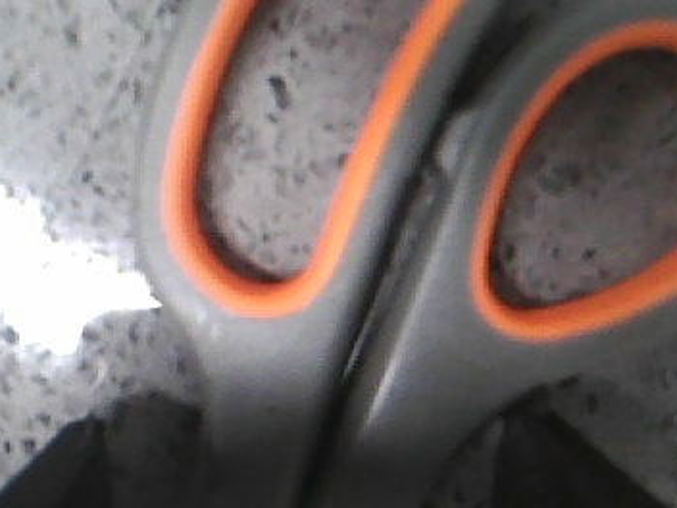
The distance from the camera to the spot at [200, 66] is 11.5 cm.
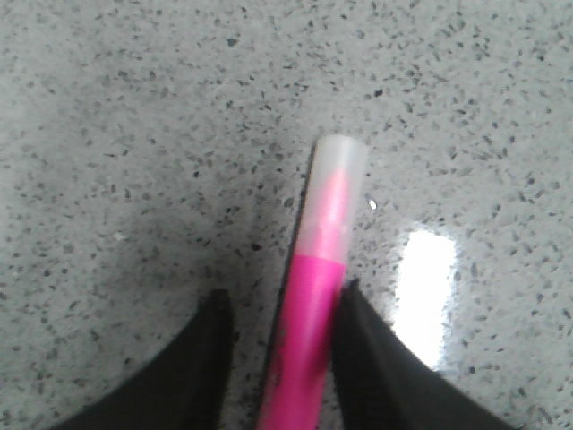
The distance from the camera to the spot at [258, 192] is 13.5 cm.
